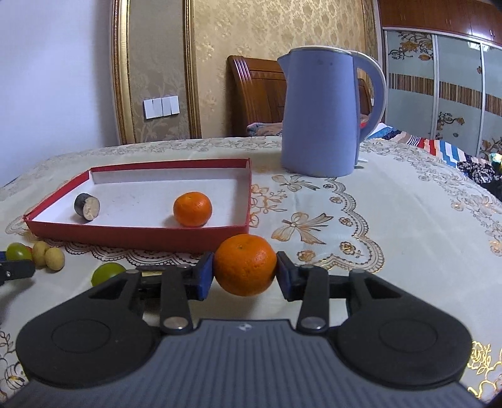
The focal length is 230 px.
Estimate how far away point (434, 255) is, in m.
0.19
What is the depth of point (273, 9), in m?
1.20
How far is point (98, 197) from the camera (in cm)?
34.5
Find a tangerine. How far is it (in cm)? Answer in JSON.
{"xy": [245, 264], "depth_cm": 11.8}
